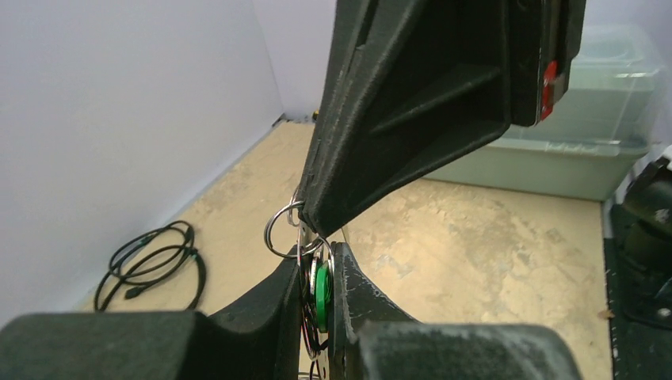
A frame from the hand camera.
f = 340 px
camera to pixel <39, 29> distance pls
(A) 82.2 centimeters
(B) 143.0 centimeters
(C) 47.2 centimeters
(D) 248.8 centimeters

(C)

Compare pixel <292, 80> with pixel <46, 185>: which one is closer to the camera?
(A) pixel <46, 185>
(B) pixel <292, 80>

(A)

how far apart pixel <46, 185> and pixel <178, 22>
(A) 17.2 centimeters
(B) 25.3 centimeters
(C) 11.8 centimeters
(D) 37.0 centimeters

(D)

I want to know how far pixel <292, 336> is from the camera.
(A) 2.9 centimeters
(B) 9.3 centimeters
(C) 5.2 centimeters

(B)

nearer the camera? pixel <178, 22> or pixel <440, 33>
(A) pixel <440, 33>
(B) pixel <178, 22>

(A)

